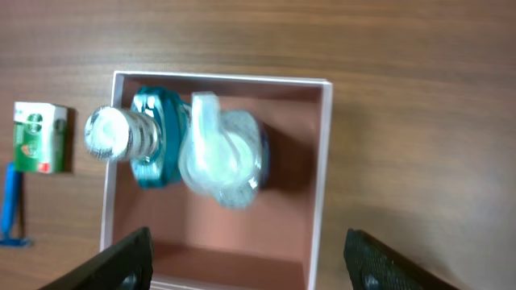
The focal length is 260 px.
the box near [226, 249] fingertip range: 24.4 centimeters
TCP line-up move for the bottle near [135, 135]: 7.1 centimeters left, 1.2 centimeters up
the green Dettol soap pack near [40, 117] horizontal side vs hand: left
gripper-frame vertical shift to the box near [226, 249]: 17.7 centimeters down
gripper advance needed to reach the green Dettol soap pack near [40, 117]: 23.2 centimeters
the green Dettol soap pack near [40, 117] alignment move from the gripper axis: 26.8 centimeters left, 3.1 centimeters down
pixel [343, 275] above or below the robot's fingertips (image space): below
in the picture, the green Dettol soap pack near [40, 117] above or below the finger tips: above
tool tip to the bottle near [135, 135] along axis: 6.8 centimeters
